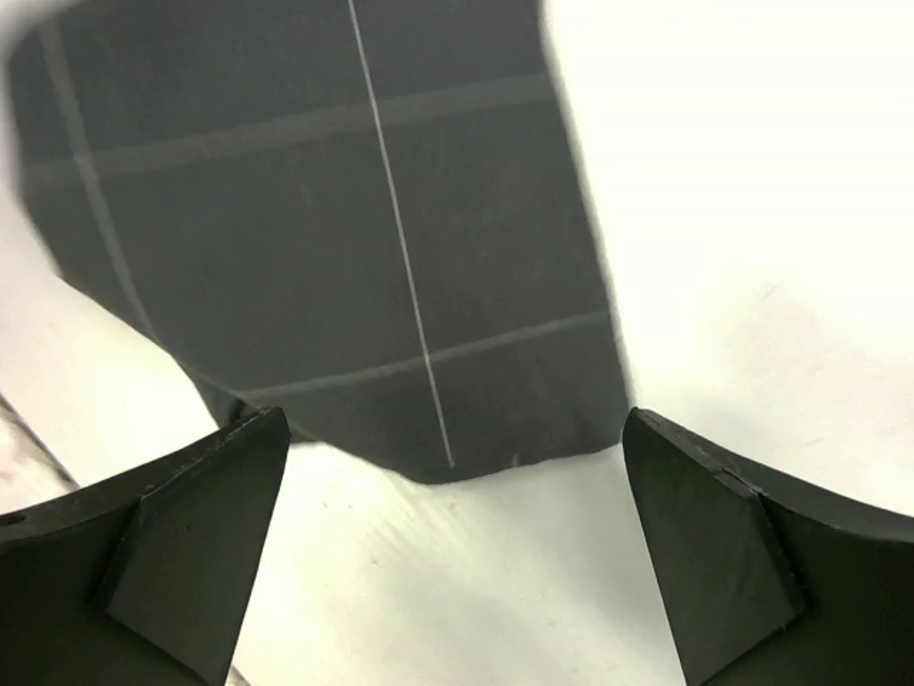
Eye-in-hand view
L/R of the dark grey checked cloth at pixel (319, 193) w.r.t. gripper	left
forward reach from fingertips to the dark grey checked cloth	126 mm
